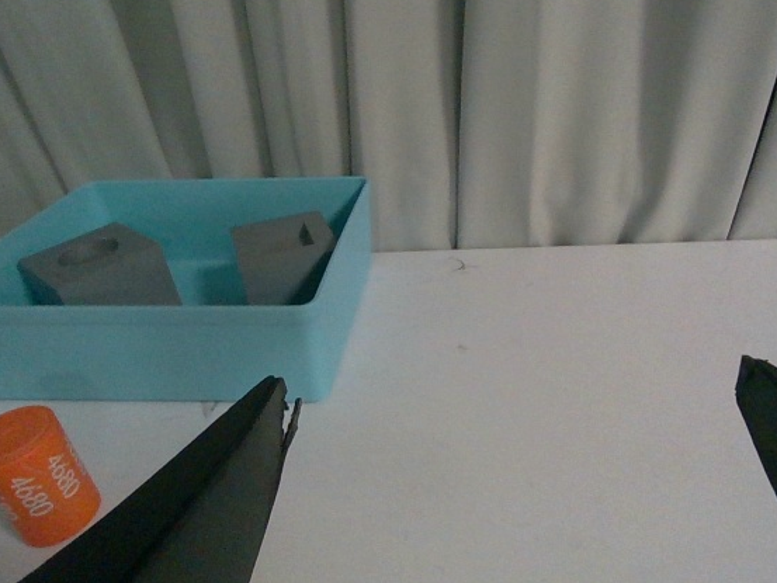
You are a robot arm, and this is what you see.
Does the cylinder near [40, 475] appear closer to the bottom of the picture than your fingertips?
yes
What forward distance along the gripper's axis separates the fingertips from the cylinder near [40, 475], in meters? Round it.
0.14 m
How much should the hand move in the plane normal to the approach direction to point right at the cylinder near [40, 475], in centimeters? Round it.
25 cm to the left, 21 cm down
